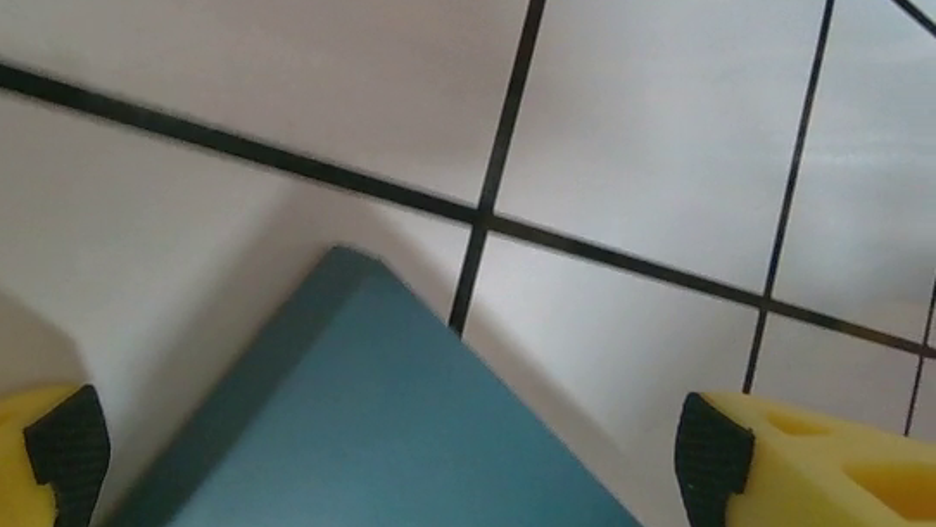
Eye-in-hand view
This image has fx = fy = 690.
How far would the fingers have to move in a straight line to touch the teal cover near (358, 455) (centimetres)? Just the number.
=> 1.0
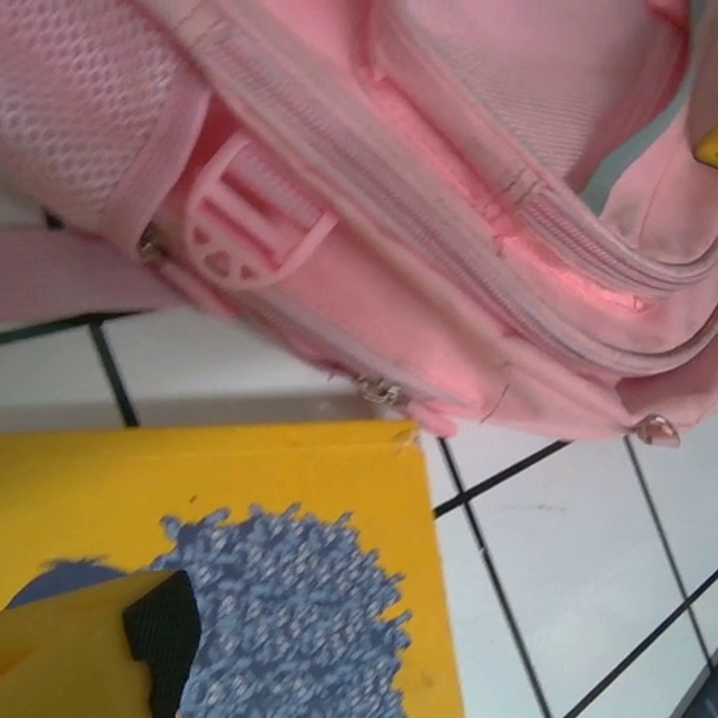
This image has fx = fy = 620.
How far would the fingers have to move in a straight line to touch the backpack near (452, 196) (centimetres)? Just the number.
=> 11.4
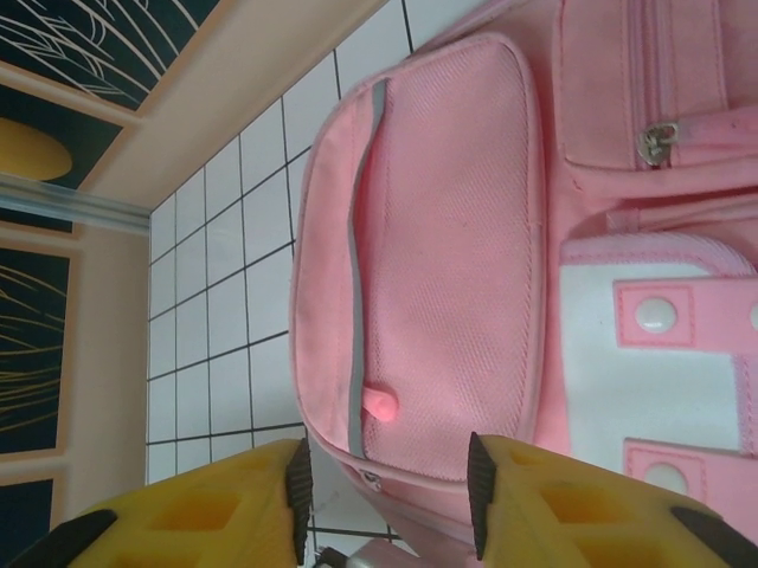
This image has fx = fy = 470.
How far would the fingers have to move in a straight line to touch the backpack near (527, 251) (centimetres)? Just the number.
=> 13.0
